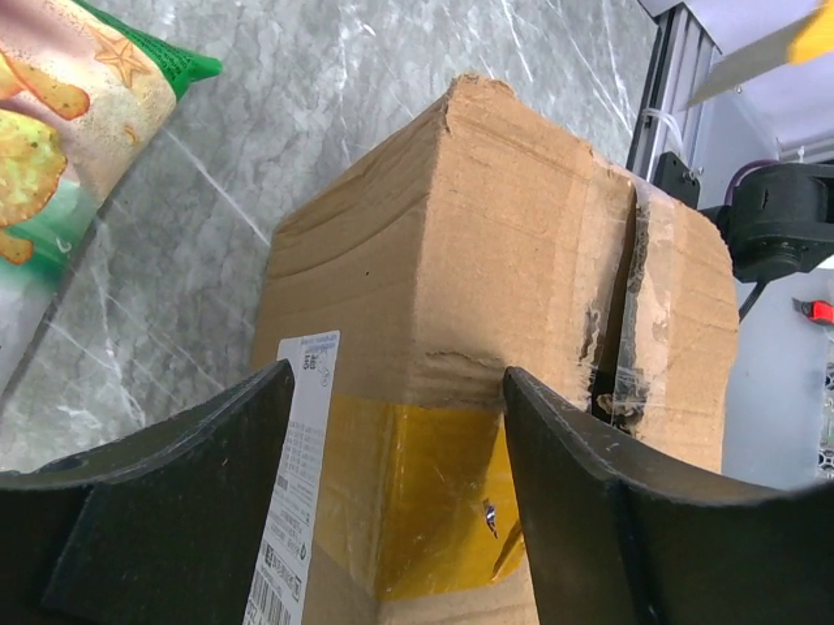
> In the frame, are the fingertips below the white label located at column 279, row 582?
no
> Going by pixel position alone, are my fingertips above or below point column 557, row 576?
above
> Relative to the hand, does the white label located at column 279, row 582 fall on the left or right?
left
